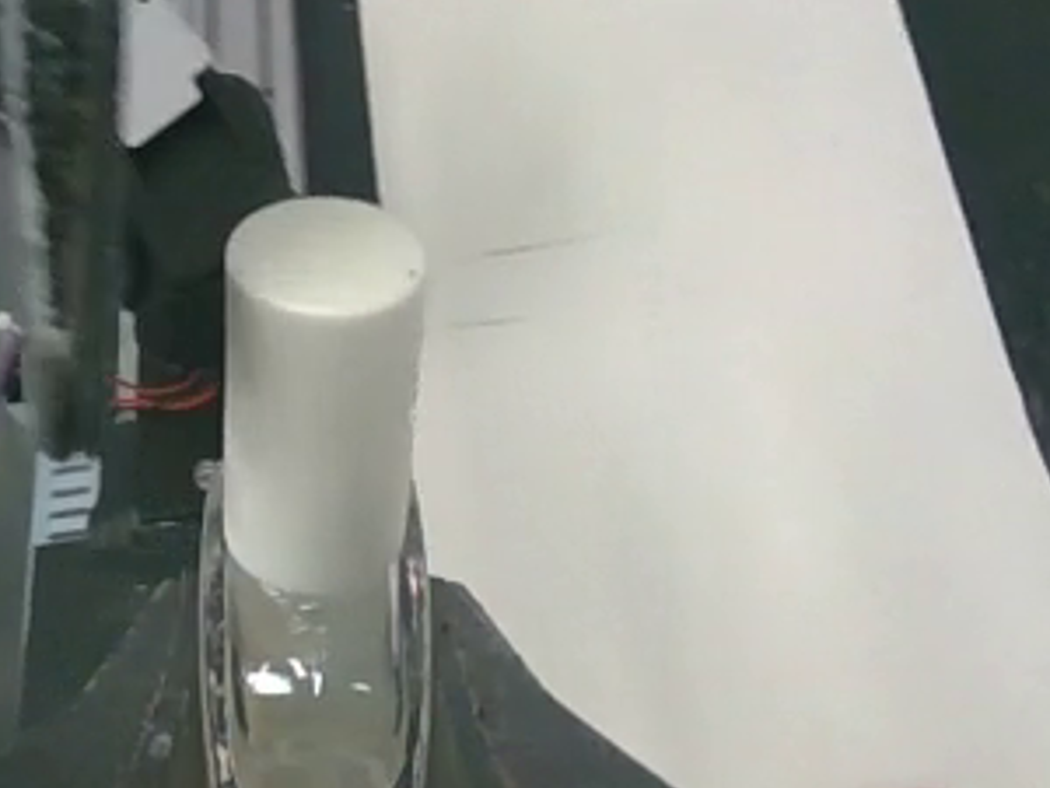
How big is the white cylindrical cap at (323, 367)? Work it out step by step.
Real size ≈ 3.4 cm
Opposite edges: (323, 201), (323, 593)
Size in the image = 593 - 201 = 392 px
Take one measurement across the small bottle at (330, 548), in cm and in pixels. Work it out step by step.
Real size ≈ 2.0 cm
Opposite edges: (204, 548), (421, 548)
Size in the image = 421 - 204 = 217 px
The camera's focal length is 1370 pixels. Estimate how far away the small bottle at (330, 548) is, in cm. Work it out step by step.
Distance from the camera = focal length × real size / size in the image = 1370 × 2.0 / 217 = 12.6 cm
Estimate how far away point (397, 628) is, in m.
0.12
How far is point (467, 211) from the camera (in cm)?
66.5
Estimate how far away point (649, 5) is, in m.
0.72
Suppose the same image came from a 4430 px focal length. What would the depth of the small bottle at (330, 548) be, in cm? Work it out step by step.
Distance from the camera = focal length × real size / size in the image = 4430 × 2.0 / 217 = 40.8 cm
